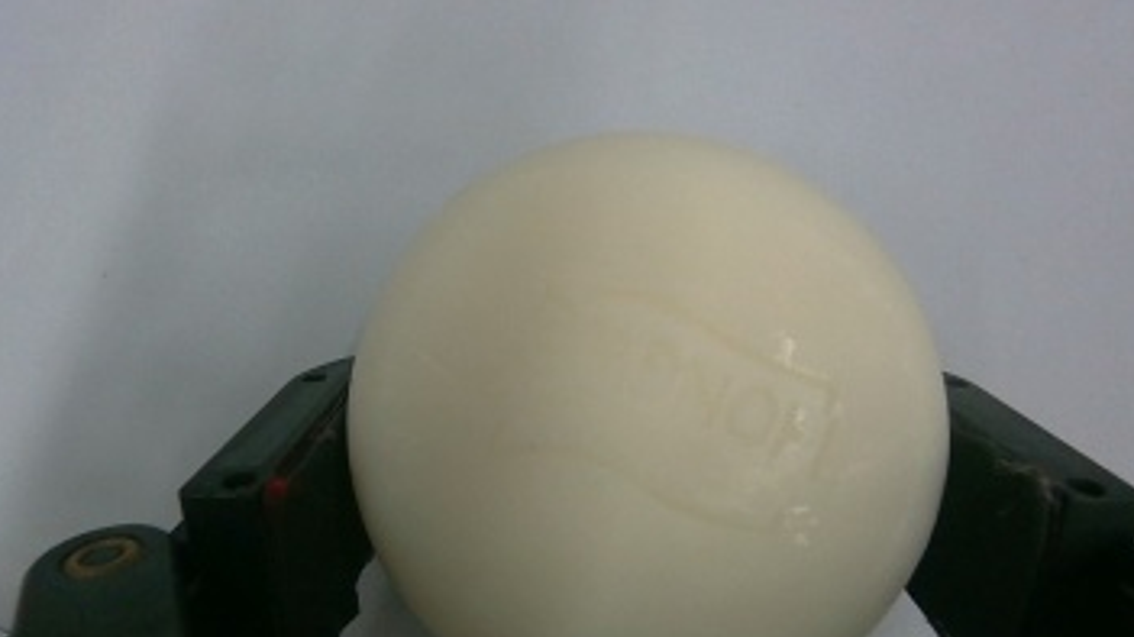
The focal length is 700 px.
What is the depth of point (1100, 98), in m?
0.115
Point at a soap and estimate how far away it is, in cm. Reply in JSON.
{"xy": [651, 425], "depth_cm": 6.3}
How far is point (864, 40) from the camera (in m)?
0.116
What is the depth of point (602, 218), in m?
0.067
